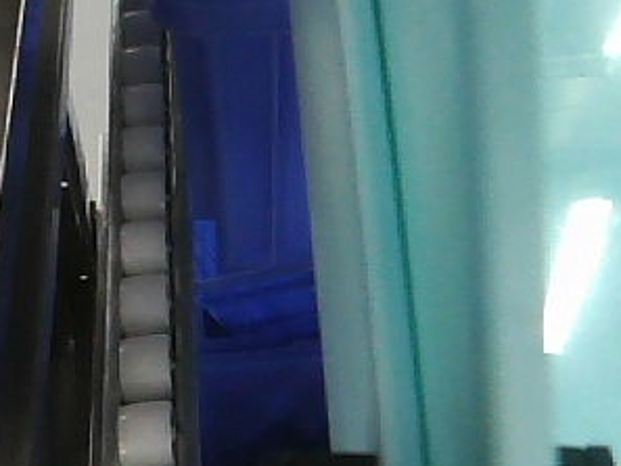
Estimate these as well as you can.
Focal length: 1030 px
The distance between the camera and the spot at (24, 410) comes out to 46.5 cm.
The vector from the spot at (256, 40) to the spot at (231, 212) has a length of 10.1 cm.
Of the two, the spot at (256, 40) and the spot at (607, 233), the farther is the spot at (256, 40).
